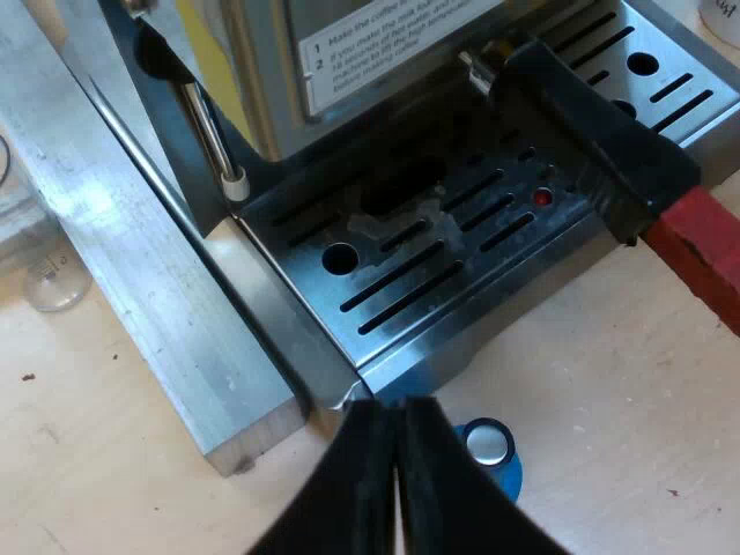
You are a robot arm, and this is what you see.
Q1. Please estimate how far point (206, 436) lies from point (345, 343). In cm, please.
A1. Around 7.9 centimetres.

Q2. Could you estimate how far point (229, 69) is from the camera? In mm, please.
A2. Point (229, 69) sits about 164 millimetres away.

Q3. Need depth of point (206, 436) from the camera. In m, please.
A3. About 0.332 metres.

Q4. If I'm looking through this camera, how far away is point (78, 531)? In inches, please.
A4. Roughly 14.3 inches.

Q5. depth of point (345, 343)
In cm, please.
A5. Somewhere near 34.6 centimetres.

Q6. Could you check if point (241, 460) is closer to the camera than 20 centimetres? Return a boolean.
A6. false

